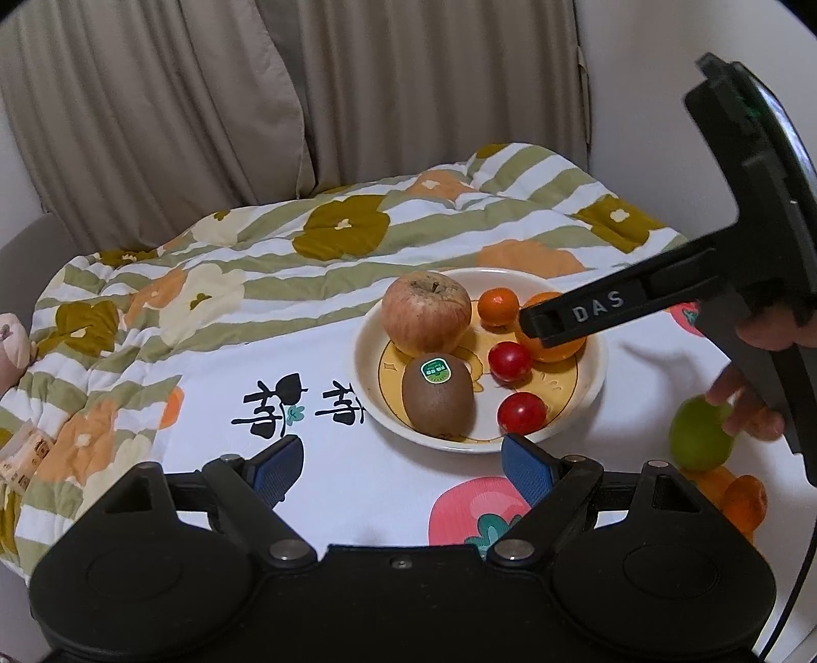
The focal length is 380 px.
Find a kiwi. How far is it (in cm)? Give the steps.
Location: (438, 392)
Edge pixels: (402, 399), (472, 390)
Apparent span = √((472 - 402)² + (399 - 390)²) = 71 px
True span ≈ 4.6 cm
Distance from the camera = focal length × true span / apparent span = 380 × 4.6 / 71 = 24.6 cm
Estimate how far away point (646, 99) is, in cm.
76.4
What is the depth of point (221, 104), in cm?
89.5
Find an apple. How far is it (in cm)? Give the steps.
Location: (424, 309)
Edge pixels: (382, 318), (471, 307)
Apparent span = √((471 - 382)² + (318 - 307)²) = 90 px
True span ≈ 6.7 cm
Distance from the camera = focal length × true span / apparent span = 380 × 6.7 / 90 = 28.3 cm
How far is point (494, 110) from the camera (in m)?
1.12
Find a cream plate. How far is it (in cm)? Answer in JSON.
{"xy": [568, 385], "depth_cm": 26.6}
